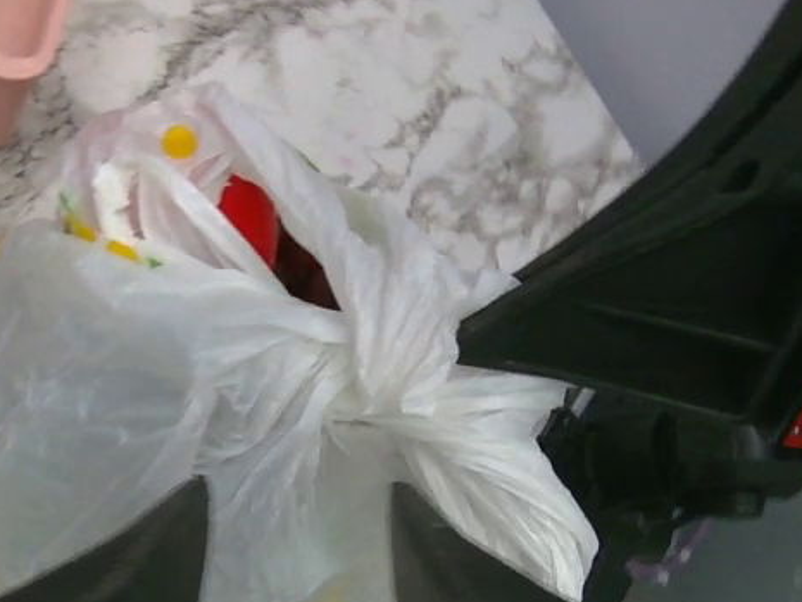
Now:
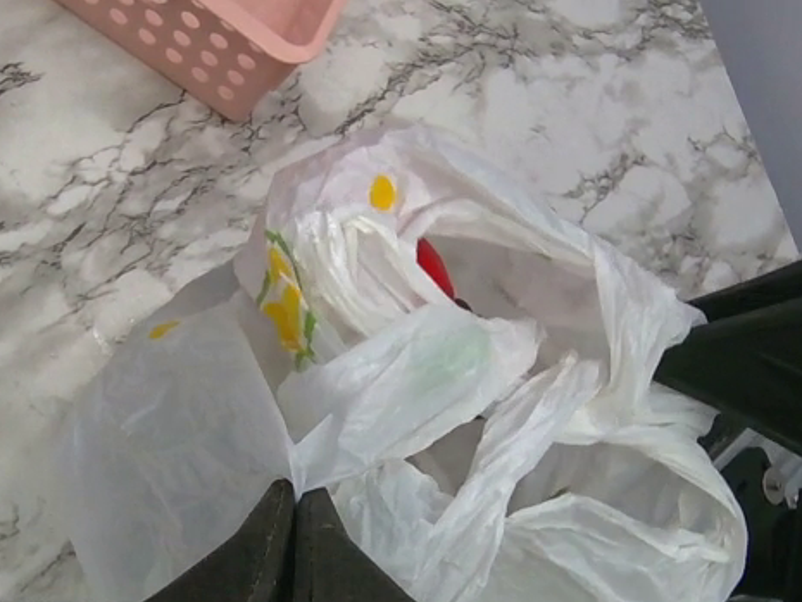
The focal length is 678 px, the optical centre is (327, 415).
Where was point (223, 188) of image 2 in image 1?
[4, 223]
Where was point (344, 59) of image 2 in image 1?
[111, 52]
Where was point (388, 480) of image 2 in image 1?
hidden
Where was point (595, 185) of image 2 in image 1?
[416, 128]
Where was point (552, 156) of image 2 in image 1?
[364, 108]
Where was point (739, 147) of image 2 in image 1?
[554, 58]
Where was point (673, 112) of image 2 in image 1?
[481, 36]
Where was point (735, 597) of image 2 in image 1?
[633, 504]
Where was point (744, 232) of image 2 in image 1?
[576, 143]
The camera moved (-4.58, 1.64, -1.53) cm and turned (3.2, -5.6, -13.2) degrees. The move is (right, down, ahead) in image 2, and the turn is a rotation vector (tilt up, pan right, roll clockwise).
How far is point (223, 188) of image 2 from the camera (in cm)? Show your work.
Same point in image 1: (4, 223)
Lens distortion: small
With the camera's turn undone = (4, 223) rotated by (-3.2, 5.6, 13.2) degrees = (130, 212)
Parallax in x = 130 - 223 = -93 px
Pixels from centre = 130 - 327 = -197 px
Depth = (focal length * move right - pixels from centre * move ahead) / parallax = (678 * (-4.58) - (-197) * (-1.53)) / (-93) = (-3105.24 - 301.41) / (-93) = -3406.65 / (-93) = 36.6 cm
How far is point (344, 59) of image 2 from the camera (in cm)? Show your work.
Same point in image 1: (111, 52)
Lens distortion: small
With the camera's turn undone = (111, 52) rotated by (-3.2, 5.6, 13.2) degrees = (266, 76)
Parallax in x = 266 - 344 = -78 px
Pixels from centre = 266 - 327 = -61 px
Depth = (focal length * move right - pixels from centre * move ahead) / parallax = (678 * (-4.58) - (-61) * (-1.53)) / (-78) = (-3105.24 - 93.33) / (-78) = -3198.57 / (-78) = 41.0 cm
